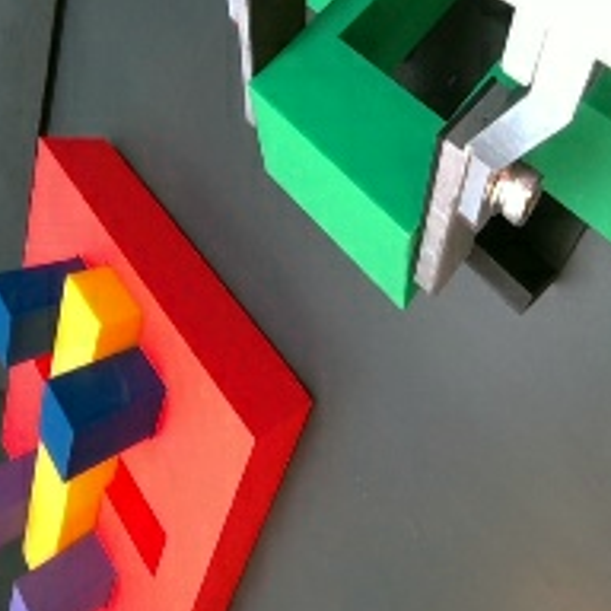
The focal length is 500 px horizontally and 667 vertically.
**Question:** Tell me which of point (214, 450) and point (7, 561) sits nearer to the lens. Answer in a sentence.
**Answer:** Between point (214, 450) and point (7, 561), the one more in the foreground is point (214, 450).

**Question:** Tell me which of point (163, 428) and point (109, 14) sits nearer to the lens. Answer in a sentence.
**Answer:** Between point (163, 428) and point (109, 14), the one more in the foreground is point (163, 428).

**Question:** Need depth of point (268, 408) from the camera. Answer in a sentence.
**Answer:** Measured from the camera, point (268, 408) is 10.8 inches away.

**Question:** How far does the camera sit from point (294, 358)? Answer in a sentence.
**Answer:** The depth of point (294, 358) is 11.9 inches.

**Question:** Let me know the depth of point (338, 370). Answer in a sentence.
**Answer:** Looking through the camera, point (338, 370) is about 11.2 inches away.

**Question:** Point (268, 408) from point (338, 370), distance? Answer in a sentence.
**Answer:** The Euclidean distance from point (268, 408) to point (338, 370) measures 1.7 inches.

